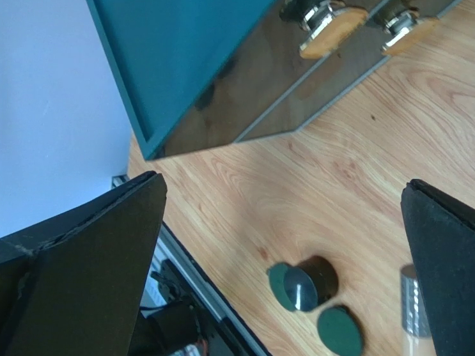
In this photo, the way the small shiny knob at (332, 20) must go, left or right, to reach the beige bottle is right.
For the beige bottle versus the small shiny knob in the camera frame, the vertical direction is down.
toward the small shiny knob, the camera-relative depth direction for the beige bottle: closer
